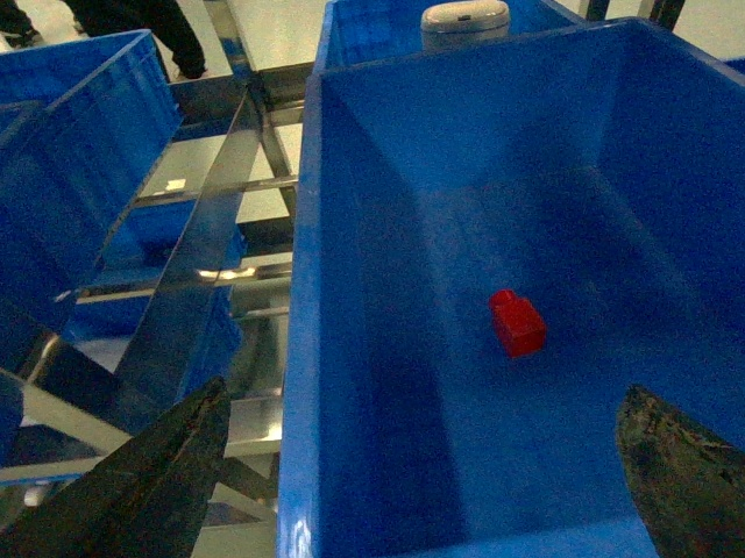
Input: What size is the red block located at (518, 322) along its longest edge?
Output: Estimated 5.8 centimetres.
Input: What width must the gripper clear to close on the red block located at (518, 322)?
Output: 4.0 centimetres
